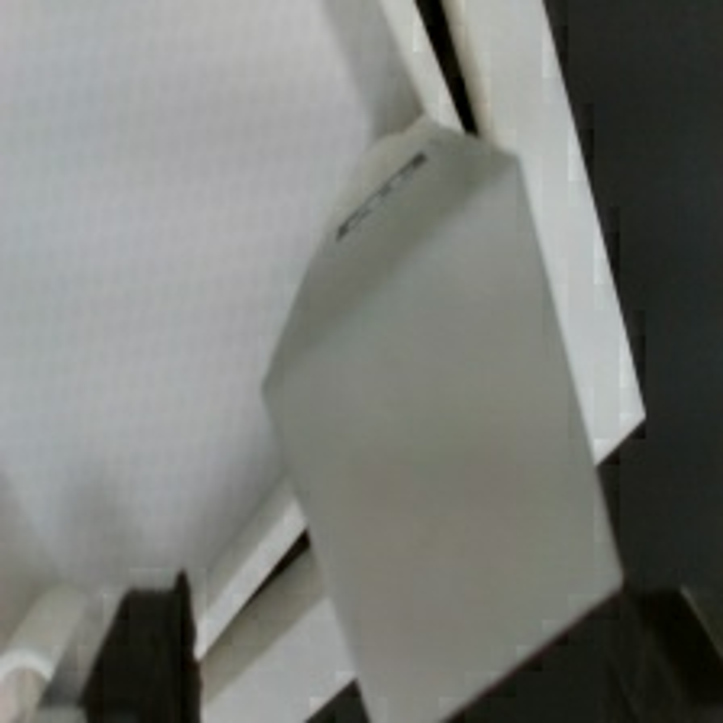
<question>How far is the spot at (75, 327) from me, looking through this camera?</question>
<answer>The camera is 18.6 centimeters from the spot at (75, 327).</answer>
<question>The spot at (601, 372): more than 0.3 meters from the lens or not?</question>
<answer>no</answer>
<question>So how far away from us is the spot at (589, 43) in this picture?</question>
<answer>The depth is 17.2 centimeters.</answer>
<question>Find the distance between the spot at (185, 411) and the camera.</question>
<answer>It's about 19.1 centimeters away.</answer>
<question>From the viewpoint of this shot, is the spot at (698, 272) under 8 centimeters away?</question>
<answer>no</answer>
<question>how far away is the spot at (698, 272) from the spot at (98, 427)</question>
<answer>My estimate is 22.2 centimeters.</answer>
